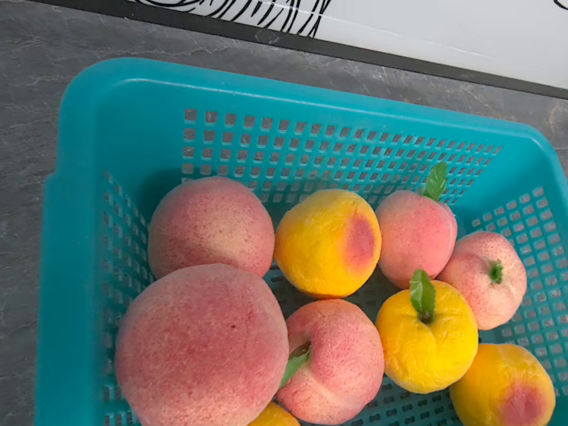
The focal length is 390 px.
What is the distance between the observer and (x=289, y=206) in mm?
320

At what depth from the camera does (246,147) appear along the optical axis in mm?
265

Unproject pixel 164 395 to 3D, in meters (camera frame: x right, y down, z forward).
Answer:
(-0.044, 0.067, 0.162)

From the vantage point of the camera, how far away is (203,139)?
0.835 ft

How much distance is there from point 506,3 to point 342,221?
14.99 inches

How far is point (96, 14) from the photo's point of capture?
0.35 m

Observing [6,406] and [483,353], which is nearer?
[6,406]

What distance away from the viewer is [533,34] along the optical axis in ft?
1.56

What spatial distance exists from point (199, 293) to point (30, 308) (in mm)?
139

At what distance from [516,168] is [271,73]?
0.24m

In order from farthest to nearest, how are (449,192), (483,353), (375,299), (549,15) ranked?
(549,15), (449,192), (375,299), (483,353)

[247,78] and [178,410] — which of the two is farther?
[247,78]

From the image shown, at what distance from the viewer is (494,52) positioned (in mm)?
494

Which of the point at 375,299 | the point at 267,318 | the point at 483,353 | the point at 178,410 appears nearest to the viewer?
the point at 178,410

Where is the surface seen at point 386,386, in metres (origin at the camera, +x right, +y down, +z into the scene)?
(0.083, 0.132, 0.294)

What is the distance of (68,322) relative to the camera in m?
0.17

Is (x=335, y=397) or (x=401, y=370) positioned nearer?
(x=335, y=397)

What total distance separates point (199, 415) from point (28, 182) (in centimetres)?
20.1

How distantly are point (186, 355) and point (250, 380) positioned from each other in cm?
2.8

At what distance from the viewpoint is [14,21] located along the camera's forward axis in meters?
0.34

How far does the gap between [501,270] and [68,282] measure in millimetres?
276

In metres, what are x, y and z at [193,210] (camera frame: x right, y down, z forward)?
(-0.046, 0.000, 0.232)

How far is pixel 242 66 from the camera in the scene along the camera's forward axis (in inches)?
14.71
